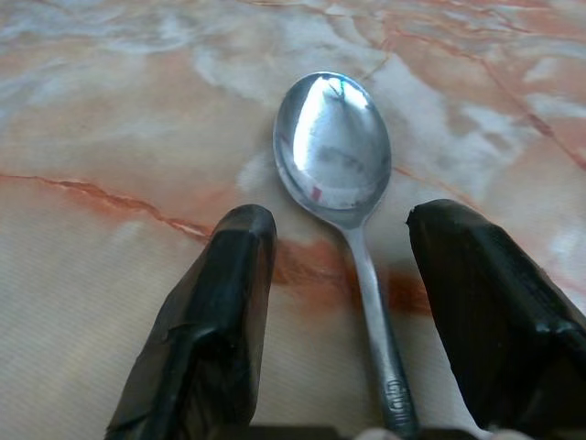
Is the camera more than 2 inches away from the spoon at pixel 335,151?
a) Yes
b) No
a
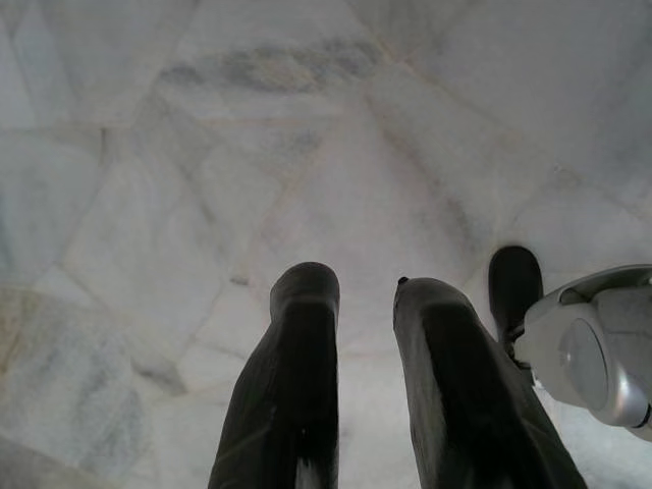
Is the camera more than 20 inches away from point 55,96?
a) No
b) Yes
b
